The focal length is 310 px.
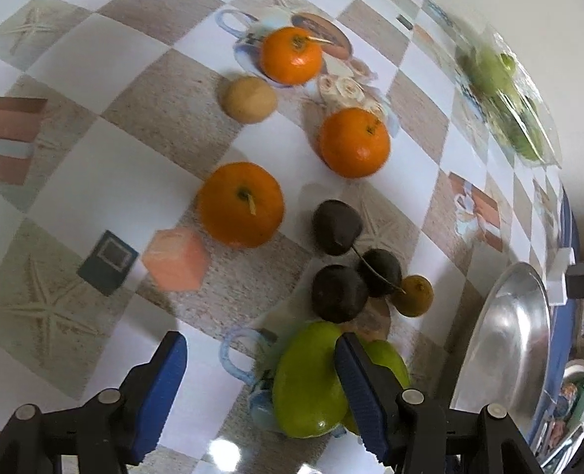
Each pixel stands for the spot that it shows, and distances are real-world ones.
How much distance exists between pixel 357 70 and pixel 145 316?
213mm

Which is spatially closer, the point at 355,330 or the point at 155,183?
the point at 155,183

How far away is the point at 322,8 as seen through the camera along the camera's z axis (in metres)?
0.199

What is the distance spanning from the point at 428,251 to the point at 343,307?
0.318 feet

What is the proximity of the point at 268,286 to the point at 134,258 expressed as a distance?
0.065 meters

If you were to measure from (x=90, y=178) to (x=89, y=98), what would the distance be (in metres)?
0.047

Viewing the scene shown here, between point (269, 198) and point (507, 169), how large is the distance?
0.318 m

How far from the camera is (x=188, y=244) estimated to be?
0.133m

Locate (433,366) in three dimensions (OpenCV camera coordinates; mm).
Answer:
(106, 92, 191)

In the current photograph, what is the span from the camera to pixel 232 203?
116mm

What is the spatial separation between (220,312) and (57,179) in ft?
0.335

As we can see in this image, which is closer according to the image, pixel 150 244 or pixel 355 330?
pixel 150 244

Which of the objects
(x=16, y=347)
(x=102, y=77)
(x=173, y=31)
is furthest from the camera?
(x=173, y=31)

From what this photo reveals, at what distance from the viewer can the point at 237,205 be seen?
117 millimetres

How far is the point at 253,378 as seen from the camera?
0.135 metres

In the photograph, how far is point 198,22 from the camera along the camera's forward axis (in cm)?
15.3

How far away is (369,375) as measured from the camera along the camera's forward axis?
88 millimetres

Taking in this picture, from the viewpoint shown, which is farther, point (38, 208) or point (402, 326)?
point (402, 326)

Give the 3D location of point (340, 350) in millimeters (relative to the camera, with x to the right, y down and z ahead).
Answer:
(20, 43, 110)

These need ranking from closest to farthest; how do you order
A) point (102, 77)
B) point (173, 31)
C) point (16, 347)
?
point (16, 347) < point (102, 77) < point (173, 31)

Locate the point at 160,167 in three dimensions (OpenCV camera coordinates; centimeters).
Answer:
(-6.2, -3.4, 13.3)

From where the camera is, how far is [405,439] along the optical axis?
2.43 inches

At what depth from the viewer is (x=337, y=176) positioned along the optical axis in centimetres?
17.5
